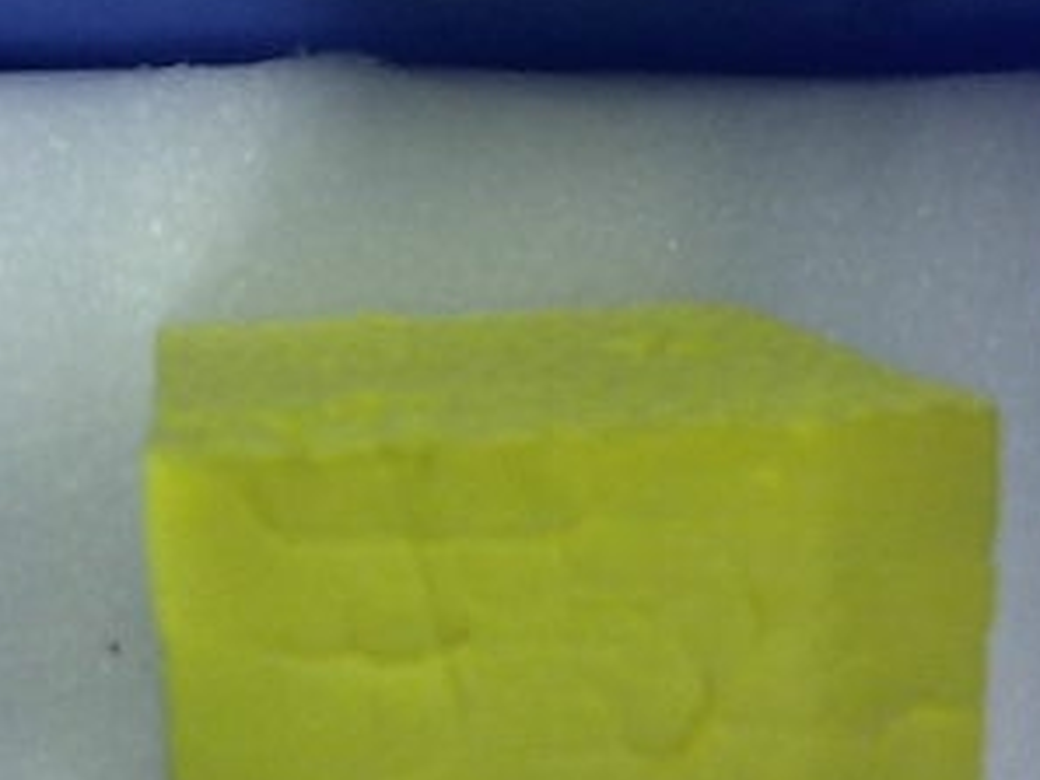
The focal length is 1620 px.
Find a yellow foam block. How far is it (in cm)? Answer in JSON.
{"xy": [579, 620], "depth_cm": 11.9}
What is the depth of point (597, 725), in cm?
11.9
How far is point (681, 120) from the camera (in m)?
0.178
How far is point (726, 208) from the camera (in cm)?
17.9
